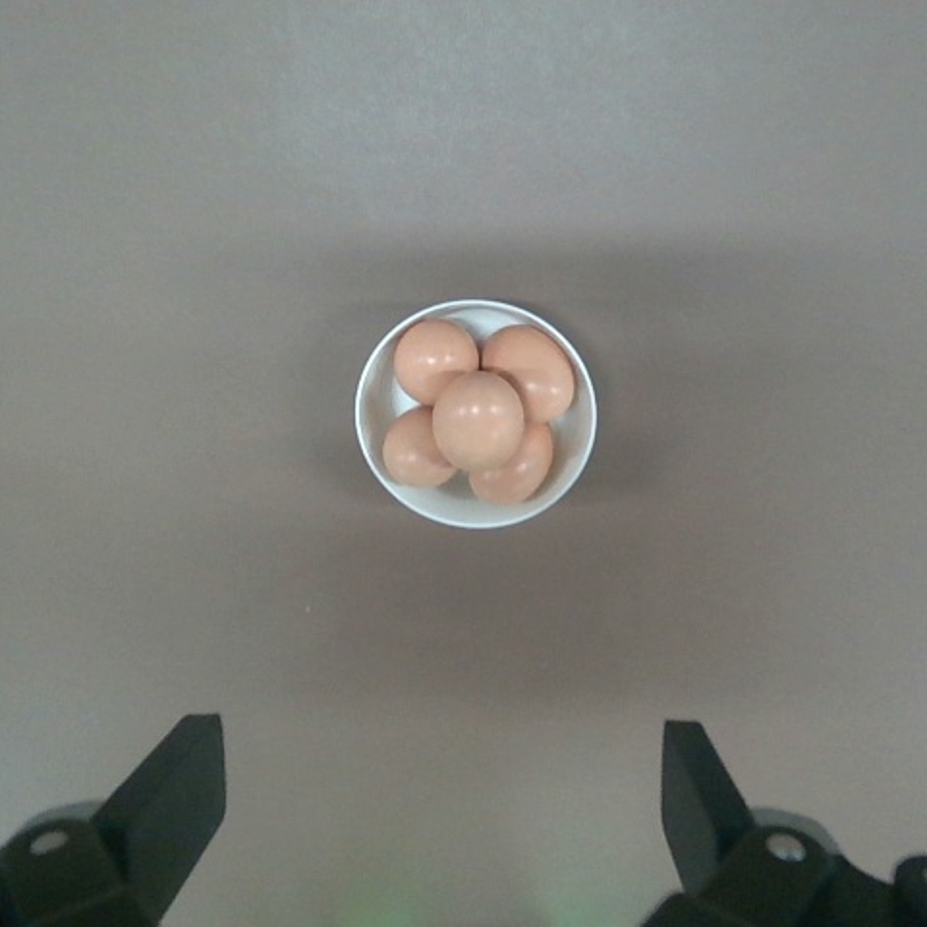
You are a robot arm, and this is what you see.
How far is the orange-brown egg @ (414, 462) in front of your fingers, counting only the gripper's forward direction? 215 millimetres
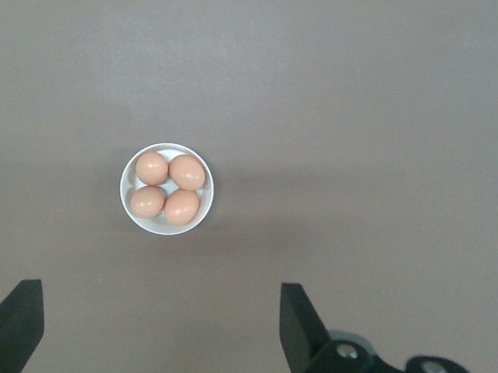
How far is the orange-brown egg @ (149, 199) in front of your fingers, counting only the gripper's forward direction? 351 millimetres
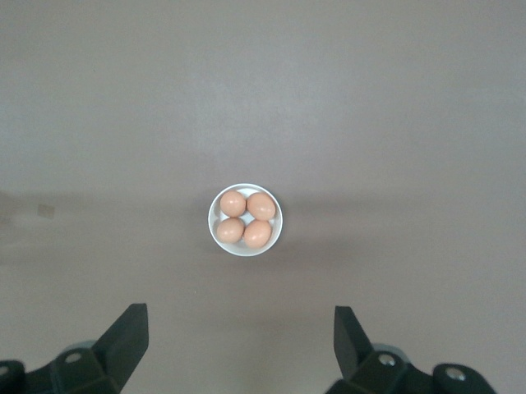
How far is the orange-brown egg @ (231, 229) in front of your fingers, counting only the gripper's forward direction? 347 millimetres
